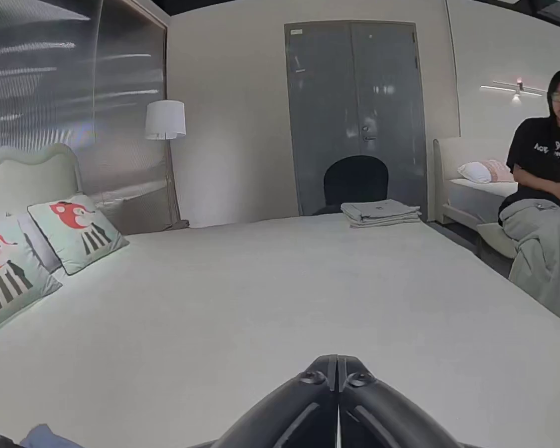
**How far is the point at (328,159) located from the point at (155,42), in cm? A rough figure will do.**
roughly 242 cm

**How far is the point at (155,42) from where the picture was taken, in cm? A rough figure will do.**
roughly 264 cm

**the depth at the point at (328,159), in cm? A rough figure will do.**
roughly 293 cm

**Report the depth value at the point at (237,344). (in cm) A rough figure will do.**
roughly 47 cm

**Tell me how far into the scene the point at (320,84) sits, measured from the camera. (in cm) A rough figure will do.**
roughly 276 cm

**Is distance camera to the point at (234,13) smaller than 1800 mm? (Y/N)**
N

